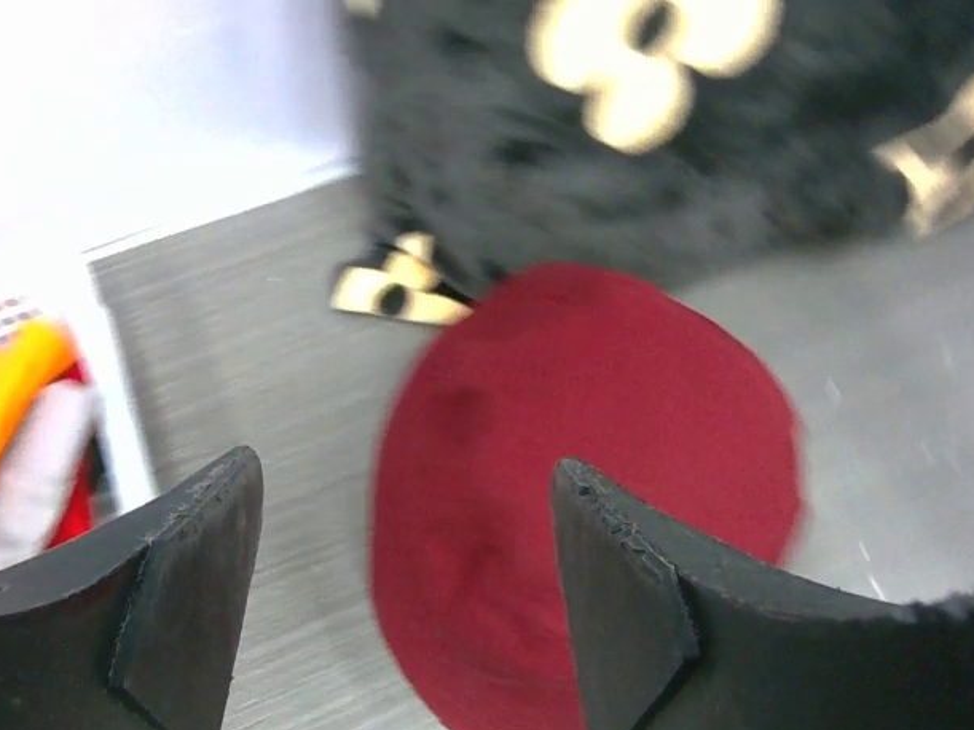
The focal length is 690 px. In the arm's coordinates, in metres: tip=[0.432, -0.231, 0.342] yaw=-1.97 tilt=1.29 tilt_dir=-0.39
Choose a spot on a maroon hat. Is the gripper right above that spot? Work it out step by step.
Maroon hat: pixel (584, 370)
Spot straight below the gripper: (416, 575)
Error right in the picture ≈ 0.064 m
Error up in the picture ≈ 0.067 m
Picture right, in the arm's axes = (cos(yaw), sin(yaw)) = (cos(-1.97), sin(-1.97)) = (-0.389, -0.921)
Picture up, in the arm's axes = (-sin(yaw), cos(yaw)) = (0.921, -0.389)
Move = error right * picture right + error up * picture up = 0.064 * (-0.389, -0.921) + 0.067 * (0.921, -0.389) = (0.037, -0.085) m
Target = tip + move = (0.432, -0.231) + (0.037, -0.085) = (0.469, -0.316) m
Length of the move = sqrt(0.037^2 + (-0.085)^2) = 0.093 m
Lined up (within 0.02 m)? 0.093 >= 0.02, so no
